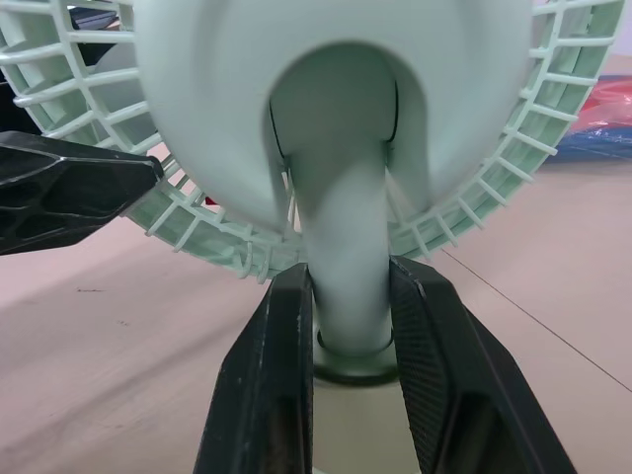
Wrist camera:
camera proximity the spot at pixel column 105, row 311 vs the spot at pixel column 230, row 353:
The spot at pixel column 230, row 353
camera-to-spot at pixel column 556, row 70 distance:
9.3 centimeters
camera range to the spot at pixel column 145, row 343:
24.6 centimeters
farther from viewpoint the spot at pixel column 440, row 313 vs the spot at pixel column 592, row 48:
The spot at pixel column 592, row 48
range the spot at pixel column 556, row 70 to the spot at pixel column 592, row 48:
0.8 centimeters
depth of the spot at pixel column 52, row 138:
8.3 centimeters
